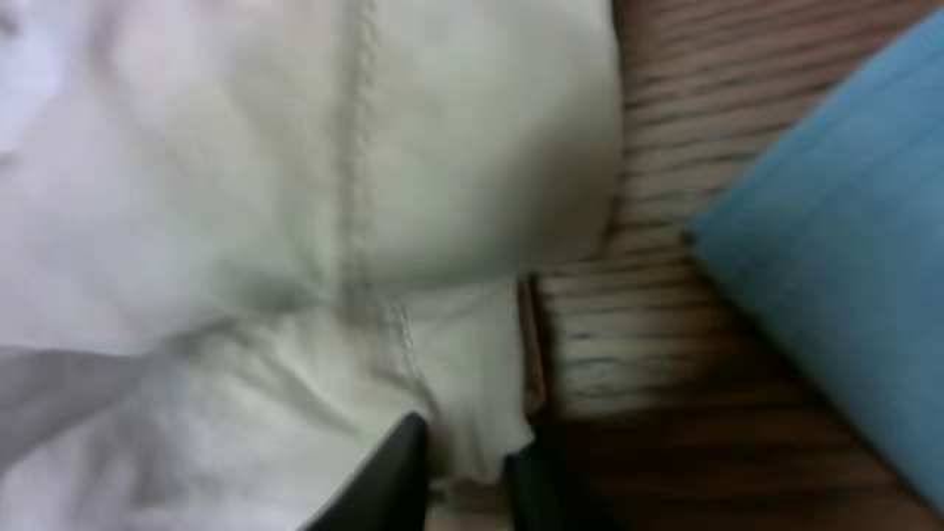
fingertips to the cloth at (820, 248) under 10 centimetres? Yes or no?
Yes.
